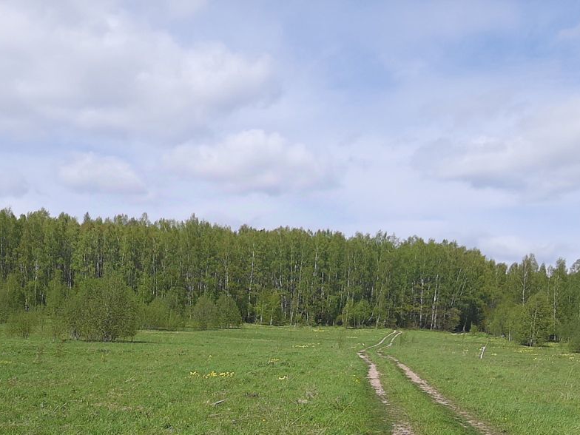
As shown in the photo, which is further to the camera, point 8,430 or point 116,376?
point 116,376

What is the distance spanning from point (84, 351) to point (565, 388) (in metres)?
33.5

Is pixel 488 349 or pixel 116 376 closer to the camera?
pixel 116 376

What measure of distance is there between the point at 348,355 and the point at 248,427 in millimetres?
30418

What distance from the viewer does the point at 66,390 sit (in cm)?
2354

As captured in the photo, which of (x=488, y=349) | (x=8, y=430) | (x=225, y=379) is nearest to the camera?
(x=8, y=430)

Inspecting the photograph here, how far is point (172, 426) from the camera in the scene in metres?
17.1

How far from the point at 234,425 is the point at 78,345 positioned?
36.9m

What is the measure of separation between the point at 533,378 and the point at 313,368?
1322 cm

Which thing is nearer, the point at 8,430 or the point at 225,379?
the point at 8,430

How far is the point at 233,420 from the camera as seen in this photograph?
707 inches

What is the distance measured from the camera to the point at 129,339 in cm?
6323

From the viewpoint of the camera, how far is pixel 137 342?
56.9 m

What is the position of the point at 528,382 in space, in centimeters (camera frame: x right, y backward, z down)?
(1291, -3247, 907)

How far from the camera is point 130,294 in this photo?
6566 centimetres

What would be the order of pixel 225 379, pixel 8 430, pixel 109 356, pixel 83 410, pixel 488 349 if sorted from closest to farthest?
pixel 8 430 < pixel 83 410 < pixel 225 379 < pixel 109 356 < pixel 488 349

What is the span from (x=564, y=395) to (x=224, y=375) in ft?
53.2

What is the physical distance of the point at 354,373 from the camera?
99.8 feet

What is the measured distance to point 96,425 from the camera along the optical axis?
16.9m

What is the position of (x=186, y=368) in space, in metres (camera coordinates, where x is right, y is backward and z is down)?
(-6.30, -33.34, 9.22)

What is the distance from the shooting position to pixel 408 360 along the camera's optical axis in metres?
43.7

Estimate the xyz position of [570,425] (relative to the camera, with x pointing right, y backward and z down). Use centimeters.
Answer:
(922, -1993, 693)

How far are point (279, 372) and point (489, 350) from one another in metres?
50.5
